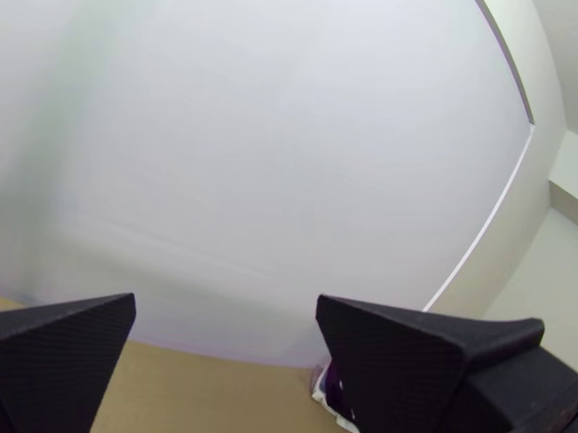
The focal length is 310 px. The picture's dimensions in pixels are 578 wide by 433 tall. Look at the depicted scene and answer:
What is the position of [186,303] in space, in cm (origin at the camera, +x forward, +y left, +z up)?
(69.7, 24.6, -21.5)

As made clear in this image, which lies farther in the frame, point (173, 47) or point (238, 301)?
point (238, 301)

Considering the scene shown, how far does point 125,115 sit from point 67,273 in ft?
1.240

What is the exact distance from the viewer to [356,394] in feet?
0.268

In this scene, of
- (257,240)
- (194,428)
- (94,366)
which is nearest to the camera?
(94,366)

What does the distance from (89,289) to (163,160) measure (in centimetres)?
35.8

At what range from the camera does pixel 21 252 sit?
18.24 inches

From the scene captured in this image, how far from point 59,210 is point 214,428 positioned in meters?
0.550

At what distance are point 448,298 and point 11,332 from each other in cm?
143.4

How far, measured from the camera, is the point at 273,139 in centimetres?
59.0

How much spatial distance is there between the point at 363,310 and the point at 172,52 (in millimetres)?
507

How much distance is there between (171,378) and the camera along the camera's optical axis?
0.565 meters

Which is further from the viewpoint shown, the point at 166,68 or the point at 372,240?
the point at 372,240

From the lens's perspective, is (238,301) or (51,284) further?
(238,301)

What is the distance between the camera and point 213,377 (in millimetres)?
640

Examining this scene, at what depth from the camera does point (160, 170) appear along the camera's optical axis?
528mm

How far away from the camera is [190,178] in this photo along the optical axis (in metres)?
0.561

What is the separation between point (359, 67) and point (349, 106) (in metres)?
0.090

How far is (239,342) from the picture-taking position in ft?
2.699

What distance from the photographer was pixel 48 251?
0.495 m

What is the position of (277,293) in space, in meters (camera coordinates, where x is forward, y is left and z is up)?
(0.793, 0.027, -0.202)

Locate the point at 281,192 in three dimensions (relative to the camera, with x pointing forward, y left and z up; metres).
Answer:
(0.656, 0.015, 0.050)

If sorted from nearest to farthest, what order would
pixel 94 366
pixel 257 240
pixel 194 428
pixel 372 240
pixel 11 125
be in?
pixel 94 366
pixel 11 125
pixel 194 428
pixel 257 240
pixel 372 240
